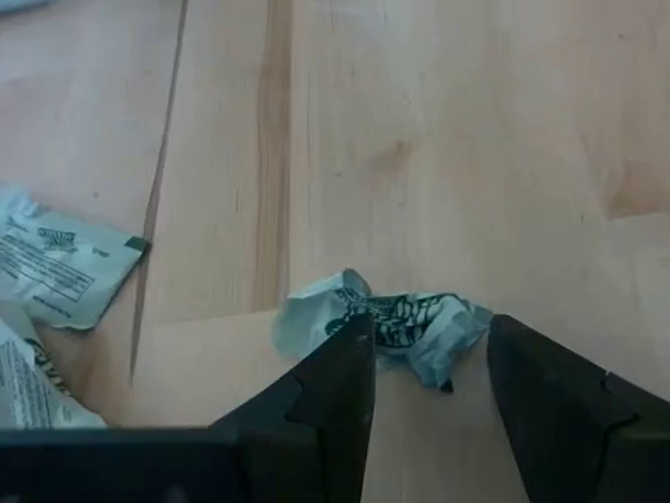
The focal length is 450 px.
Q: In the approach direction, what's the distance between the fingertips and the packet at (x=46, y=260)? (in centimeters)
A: 2.8cm along the approach axis.
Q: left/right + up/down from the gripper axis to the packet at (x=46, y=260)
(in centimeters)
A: Shift it 11.3cm left and 0.8cm up.
